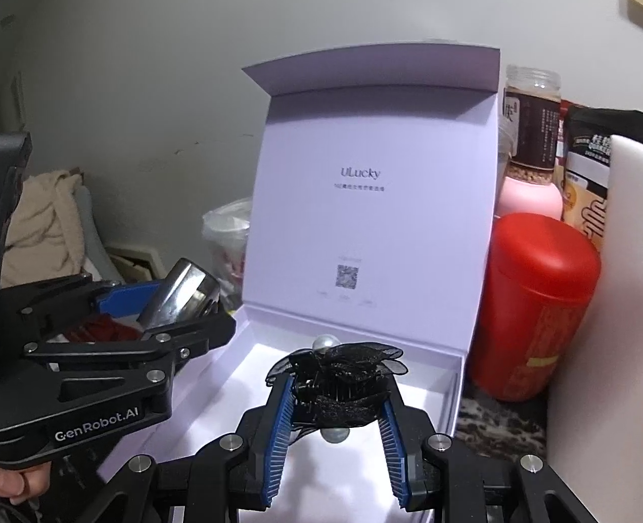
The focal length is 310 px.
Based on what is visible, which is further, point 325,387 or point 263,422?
point 325,387

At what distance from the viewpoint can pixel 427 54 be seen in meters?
0.193

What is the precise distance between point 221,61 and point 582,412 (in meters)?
0.667

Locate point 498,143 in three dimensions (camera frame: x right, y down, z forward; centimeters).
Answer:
(14.1, -10.0, 21.1)

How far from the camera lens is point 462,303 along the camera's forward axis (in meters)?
0.225

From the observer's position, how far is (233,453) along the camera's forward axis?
6.5cm

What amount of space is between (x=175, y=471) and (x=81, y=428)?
4.1cm

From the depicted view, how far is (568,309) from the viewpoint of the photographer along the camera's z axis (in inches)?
6.62

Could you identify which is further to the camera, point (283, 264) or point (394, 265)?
point (283, 264)

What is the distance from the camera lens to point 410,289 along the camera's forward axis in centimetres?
24.3

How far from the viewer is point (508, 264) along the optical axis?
0.193 meters

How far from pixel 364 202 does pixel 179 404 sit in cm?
24.1

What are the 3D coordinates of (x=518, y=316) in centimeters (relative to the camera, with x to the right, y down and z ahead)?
(14.5, 3.7, 19.3)

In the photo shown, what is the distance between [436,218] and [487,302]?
0.078 metres

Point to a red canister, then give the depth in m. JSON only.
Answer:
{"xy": [534, 303], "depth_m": 0.179}

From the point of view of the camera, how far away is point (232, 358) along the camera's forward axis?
0.995 feet

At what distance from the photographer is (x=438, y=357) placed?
0.772 feet

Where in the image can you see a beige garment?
(46, 222)

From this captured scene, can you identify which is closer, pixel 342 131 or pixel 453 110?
pixel 453 110
